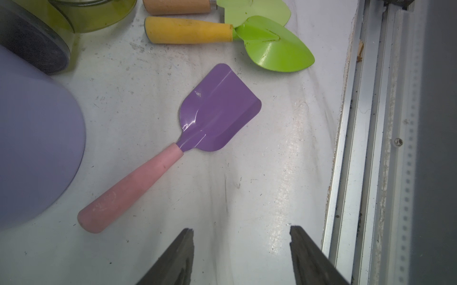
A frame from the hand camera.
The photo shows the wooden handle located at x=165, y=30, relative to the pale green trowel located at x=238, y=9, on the left.
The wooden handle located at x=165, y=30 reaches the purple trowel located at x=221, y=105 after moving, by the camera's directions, 61 millimeters right, 76 millimeters down and 10 millimeters forward.
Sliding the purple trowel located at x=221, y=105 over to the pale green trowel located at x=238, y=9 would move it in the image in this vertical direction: up.
